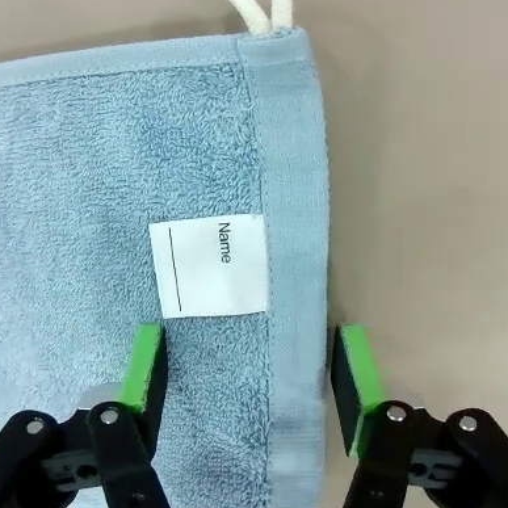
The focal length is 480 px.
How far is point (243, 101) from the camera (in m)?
0.129
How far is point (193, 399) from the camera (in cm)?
14.9
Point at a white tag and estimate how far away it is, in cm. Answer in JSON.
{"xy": [209, 267], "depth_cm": 14.0}
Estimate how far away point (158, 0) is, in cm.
13.3
